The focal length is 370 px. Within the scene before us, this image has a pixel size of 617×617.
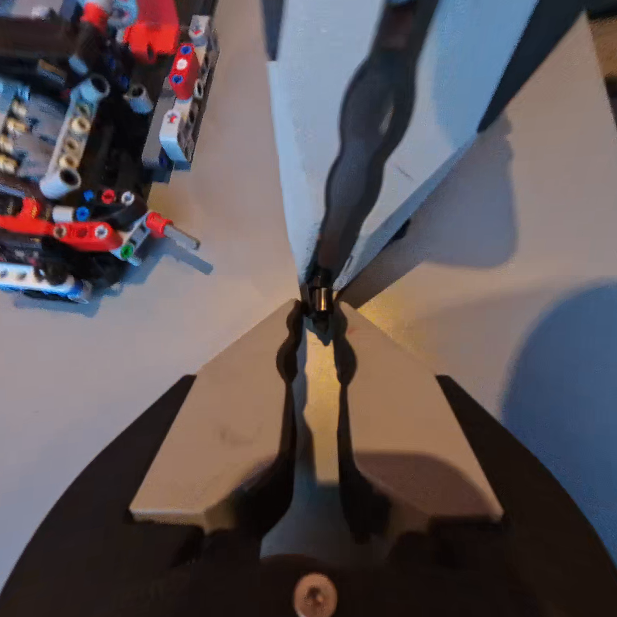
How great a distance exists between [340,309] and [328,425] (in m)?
0.049

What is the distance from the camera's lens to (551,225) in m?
0.160

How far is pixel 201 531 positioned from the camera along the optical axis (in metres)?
0.060

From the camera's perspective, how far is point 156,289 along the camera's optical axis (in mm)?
165

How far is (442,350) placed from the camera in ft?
0.481

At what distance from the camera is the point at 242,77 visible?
19.8cm

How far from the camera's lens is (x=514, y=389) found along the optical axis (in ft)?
0.456

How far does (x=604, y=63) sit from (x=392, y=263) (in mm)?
1309

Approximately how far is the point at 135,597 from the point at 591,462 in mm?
152

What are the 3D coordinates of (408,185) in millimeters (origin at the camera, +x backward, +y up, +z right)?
(-116, 37, 31)

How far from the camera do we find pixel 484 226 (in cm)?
16.2

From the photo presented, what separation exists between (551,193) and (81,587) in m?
0.202

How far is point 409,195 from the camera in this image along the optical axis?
11.7 centimetres

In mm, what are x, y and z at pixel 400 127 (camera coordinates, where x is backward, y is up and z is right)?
(-116, 54, 28)

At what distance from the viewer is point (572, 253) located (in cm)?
15.5

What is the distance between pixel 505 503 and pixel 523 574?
0.012 meters

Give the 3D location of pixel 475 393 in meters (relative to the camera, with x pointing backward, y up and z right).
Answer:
(-0.140, -0.034, 0.065)

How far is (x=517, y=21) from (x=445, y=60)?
1.9cm
